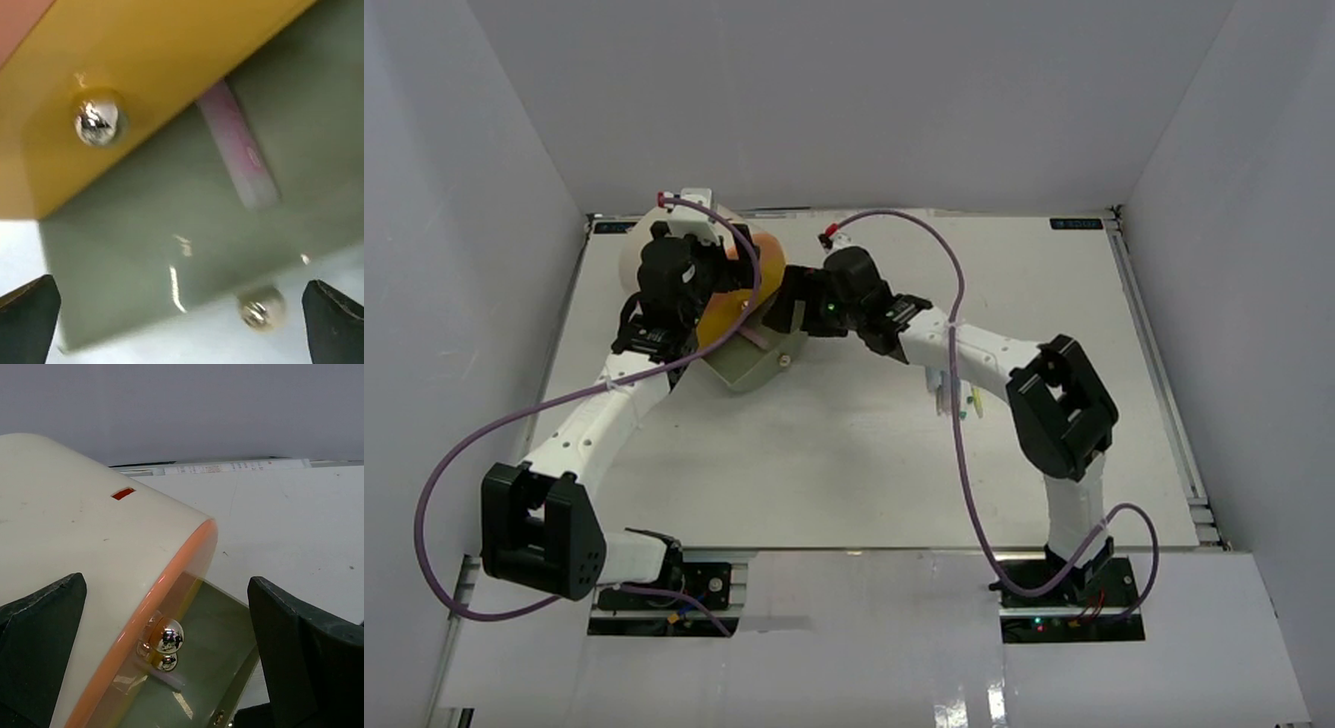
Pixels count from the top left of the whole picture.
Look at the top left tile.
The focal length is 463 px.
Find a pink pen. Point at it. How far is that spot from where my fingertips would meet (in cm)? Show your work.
Where the fingertips would meet: at (179, 291), depth ≈ 14.9 cm
Pink pen: at (241, 151), depth ≈ 25.7 cm
Ahead = object depth - fingertip depth = 25.7 - 14.9 = 10.8 cm
Right of the fingertips ≈ 2.9 cm
Down from the fingertips ≈ -6.6 cm
Distance = √(ahead² + right² + down²) = √(10.8² + 2.9² + (-6.6)²) = 13.0 cm
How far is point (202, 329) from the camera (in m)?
0.32
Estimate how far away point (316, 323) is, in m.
0.14
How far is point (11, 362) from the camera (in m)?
0.11
